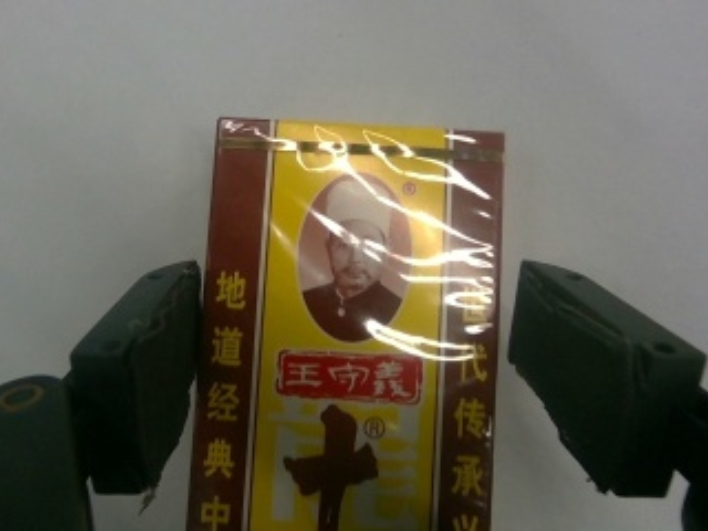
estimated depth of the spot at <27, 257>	118 millimetres
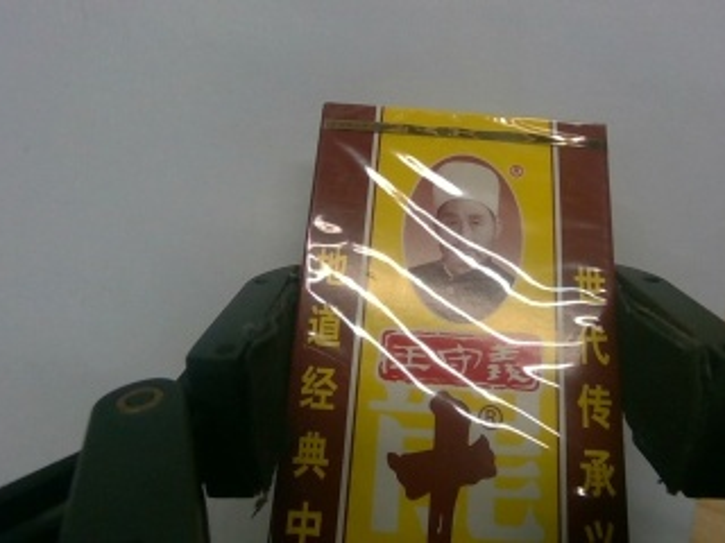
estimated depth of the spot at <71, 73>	139 millimetres
